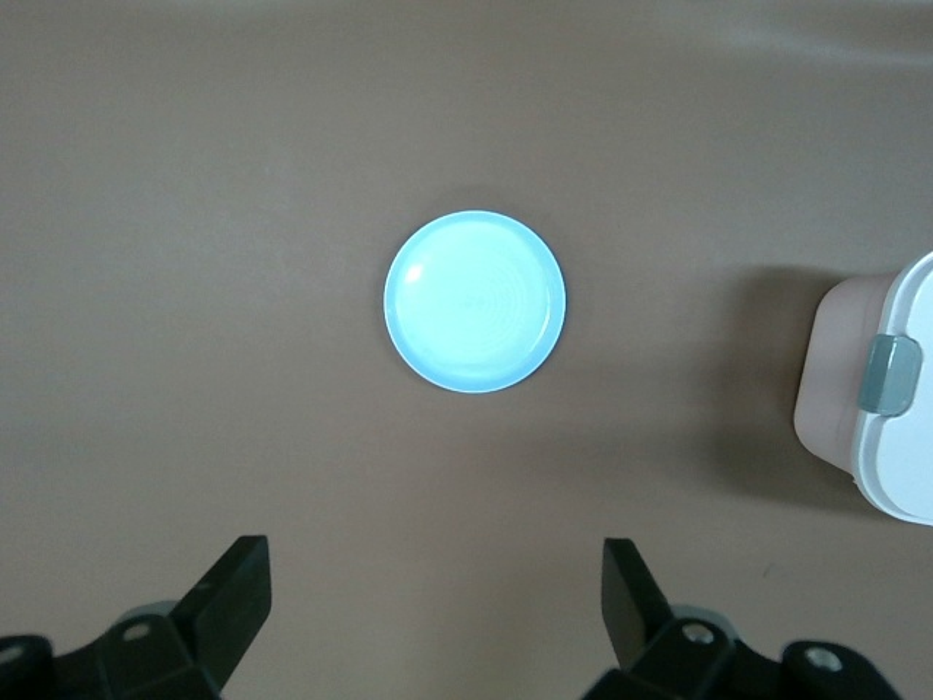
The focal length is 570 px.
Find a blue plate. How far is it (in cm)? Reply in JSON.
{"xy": [474, 285], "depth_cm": 59.1}
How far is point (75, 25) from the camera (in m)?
0.56
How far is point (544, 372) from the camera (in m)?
0.61
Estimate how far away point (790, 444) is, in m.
0.62
